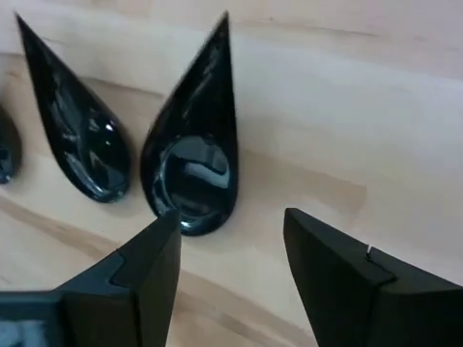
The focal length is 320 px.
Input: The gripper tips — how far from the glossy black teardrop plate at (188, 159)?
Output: about 4.0 cm
